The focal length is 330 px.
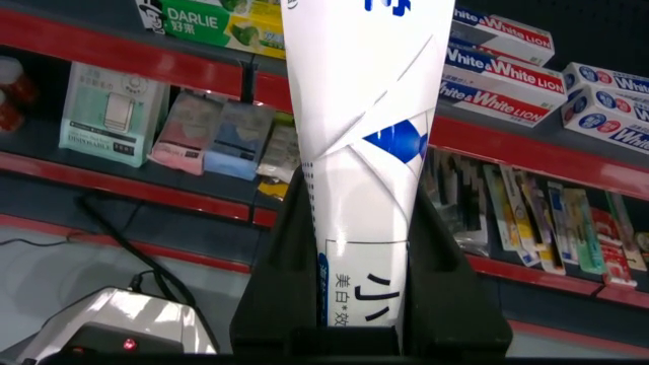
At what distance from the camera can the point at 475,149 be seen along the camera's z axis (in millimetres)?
406

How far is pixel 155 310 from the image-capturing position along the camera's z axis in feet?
2.939

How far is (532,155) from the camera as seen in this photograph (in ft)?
1.338

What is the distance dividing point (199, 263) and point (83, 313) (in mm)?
326

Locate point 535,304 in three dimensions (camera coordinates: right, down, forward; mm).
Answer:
(752, 396, 1128)

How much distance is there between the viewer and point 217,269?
1121 mm

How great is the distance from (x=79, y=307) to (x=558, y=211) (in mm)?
1286

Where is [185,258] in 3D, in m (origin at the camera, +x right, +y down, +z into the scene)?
(-0.427, 0.223, 1.075)

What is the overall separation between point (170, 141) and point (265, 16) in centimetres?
48.2

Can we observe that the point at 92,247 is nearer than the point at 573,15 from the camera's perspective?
No

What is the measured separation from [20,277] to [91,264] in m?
0.196

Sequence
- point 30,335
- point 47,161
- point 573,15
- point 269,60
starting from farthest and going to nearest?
point 30,335
point 47,161
point 573,15
point 269,60

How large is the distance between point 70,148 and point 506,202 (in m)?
1.024

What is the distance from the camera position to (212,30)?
36.3 cm

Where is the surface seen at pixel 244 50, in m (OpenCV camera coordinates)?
(-0.083, -0.159, 0.376)

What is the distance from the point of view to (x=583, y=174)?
41.8 centimetres

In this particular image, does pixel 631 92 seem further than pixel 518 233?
No

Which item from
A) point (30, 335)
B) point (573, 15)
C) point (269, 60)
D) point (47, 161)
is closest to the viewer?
point (269, 60)

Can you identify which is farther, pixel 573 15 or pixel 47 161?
pixel 47 161

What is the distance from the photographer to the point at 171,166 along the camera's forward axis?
745 millimetres

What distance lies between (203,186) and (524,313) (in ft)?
3.644

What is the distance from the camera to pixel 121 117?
703 mm

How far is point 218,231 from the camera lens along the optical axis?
3.593 feet
